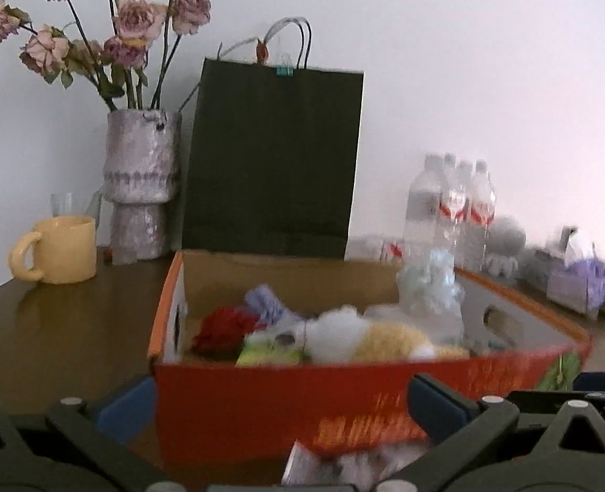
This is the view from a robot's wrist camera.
Query: Checking: how far is the point at (445, 343) from my camera right now?
Result: 33.8 cm
Query: What margin of depth does the point at (598, 161) have over the point at (448, 398)?
Result: 64.3 cm
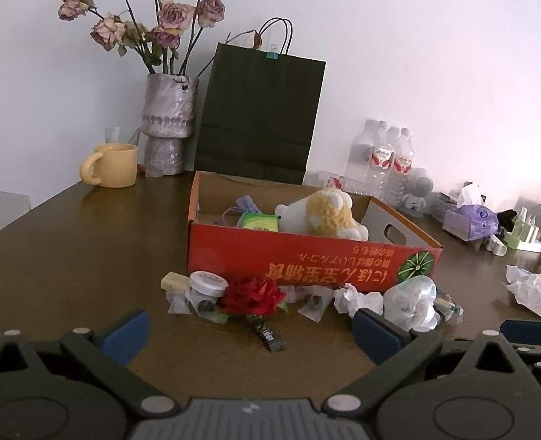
Query: Checking: how far is the point at (183, 59) from my camera right now?
Result: 73.0 cm
Query: What margin of depth does the point at (499, 167) have over the point at (42, 289)?
Result: 61.1 cm
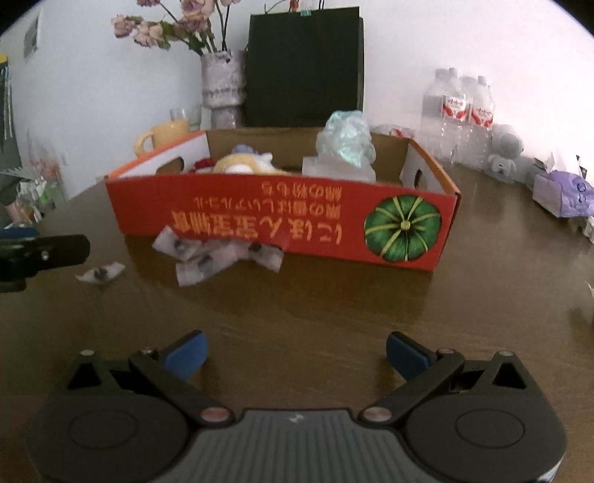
Query: Checking: how far is the point at (212, 377) from my camera right now?
Result: 14.6 cm
Query: What margin of depth does the point at (311, 88) have over the point at (127, 339)?
Result: 32.4 cm
